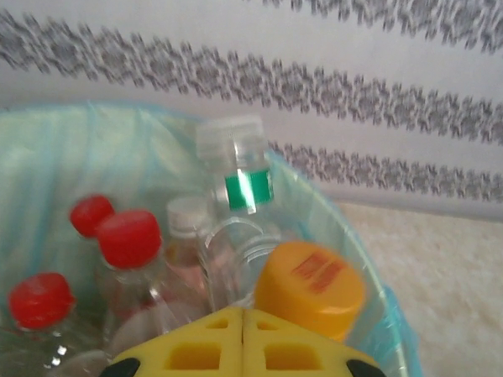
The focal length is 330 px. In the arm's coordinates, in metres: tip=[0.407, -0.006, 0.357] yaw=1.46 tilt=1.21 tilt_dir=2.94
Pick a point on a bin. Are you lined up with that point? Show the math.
Bin: pixel (36, 168)
Spot straight below the gripper: below the picture
Gap right in the picture ≈ -0.118 m
Gap up in the picture ≈ 0.121 m
Picture right, in the arm's axes = (cos(yaw), sin(yaw)) = (cos(1.46), sin(1.46)) = (0.111, 0.994)
Picture up, in the arm's axes = (-sin(yaw), cos(yaw)) = (-0.994, 0.111)
Move = gap right · picture right + gap up · picture up = -0.118 · (0.111, 0.994) + 0.121 · (-0.994, 0.111) = (-0.133, -0.104) m
New position = tip + move = (0.407, -0.006) + (-0.133, -0.104) = (0.274, -0.110) m
Distance to move = √((-0.133)² + (-0.104)²) = 0.169 m
Lined up (within 0.02 m)? 0.169 ≥ 0.02, so no
